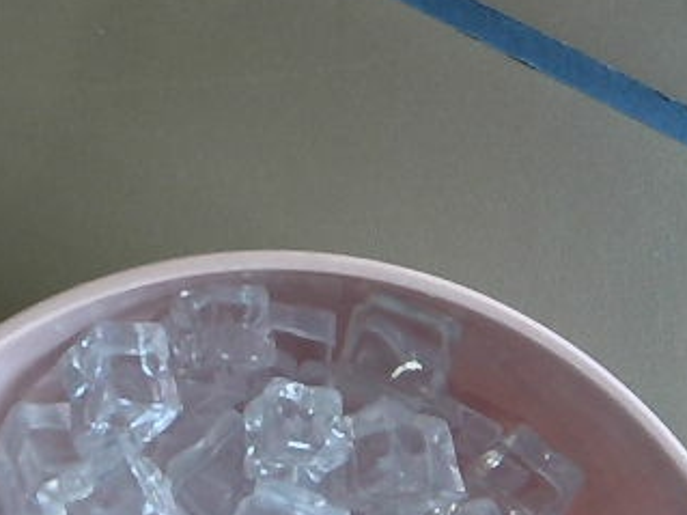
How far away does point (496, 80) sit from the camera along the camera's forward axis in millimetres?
288

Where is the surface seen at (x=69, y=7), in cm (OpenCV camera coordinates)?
(-7.8, -7.2, 27.6)

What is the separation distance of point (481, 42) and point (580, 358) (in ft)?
0.399

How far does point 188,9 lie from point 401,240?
9.0 centimetres

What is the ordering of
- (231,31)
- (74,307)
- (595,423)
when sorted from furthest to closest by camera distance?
(231,31), (595,423), (74,307)

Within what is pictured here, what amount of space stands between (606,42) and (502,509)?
133 mm

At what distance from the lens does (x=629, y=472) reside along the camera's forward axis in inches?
8.84

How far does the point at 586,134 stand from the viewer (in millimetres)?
292

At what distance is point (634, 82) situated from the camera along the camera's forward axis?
292 mm

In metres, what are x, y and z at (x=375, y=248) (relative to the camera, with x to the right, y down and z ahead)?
(0.009, -0.003, 0.291)

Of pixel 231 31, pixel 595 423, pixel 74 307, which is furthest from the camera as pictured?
pixel 231 31

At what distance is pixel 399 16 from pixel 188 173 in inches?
2.97

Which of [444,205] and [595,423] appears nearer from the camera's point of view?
[595,423]

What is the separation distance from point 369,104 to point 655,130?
0.268 feet

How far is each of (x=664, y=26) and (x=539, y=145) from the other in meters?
0.049

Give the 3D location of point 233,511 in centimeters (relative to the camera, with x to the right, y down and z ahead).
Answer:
(-2.6, 5.9, 23.6)

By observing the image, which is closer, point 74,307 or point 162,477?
point 74,307

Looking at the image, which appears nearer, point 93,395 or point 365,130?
point 93,395

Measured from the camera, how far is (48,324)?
19.1 centimetres

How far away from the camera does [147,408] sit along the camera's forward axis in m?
0.231

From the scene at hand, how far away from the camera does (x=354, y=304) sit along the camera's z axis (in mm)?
227

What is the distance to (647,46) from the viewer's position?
291mm

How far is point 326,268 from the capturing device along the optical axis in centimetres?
19.1
